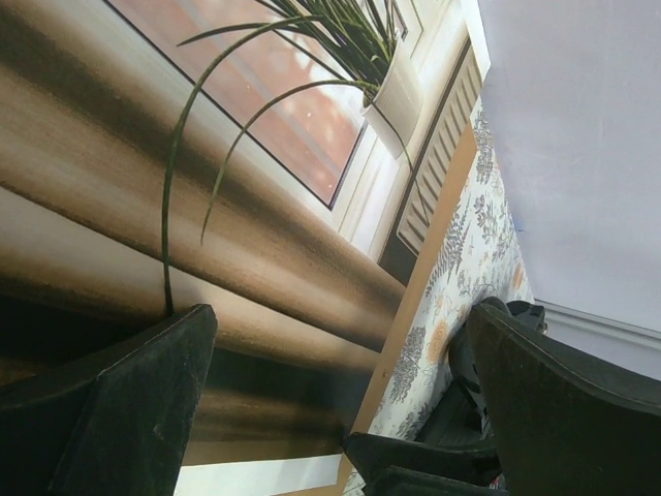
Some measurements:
[request] Depth-wise, which is further back, pixel (63, 160) or pixel (245, 352)?
Options: pixel (63, 160) | pixel (245, 352)
[reply] pixel (245, 352)
[request] How much further from the camera does pixel (425, 308) appear to be than pixel (230, 385)?
Options: 168 mm | 83 mm
[reply] 168 mm
[request] How far away does pixel (340, 131) sit from the point where this was shot?
Options: 383 mm | 192 mm
[reply] 192 mm
